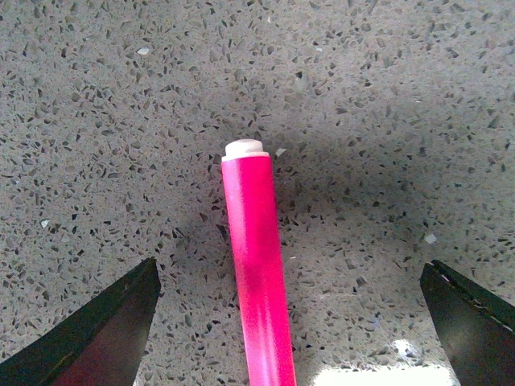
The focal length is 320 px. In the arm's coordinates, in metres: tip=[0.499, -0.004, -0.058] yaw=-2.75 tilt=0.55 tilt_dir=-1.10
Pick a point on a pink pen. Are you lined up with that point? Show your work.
Pink pen: pixel (247, 174)
Spot straight below the gripper: (283, 268)
Offset right in the image ≈ -0.011 m
Offset up in the image ≈ 0.029 m
Image right, in the arm's axes = (cos(yaw), sin(yaw)) = (cos(-2.75), sin(-2.75)) = (-0.924, -0.382)
Image up, in the arm's axes = (-sin(yaw), cos(yaw)) = (0.382, -0.924)
Move = offset right × image right + offset up × image up = -0.011 × (-0.924, -0.382) + 0.029 × (0.382, -0.924) = (0.021, -0.023) m
Goal = tip + move = (0.499, -0.004) + (0.021, -0.023) = (0.520, -0.027) m
Distance to move = √(0.021² + (-0.023)²) = 0.031 m
Lined up (within 0.02 m)? 0.031 ≥ 0.02, so no
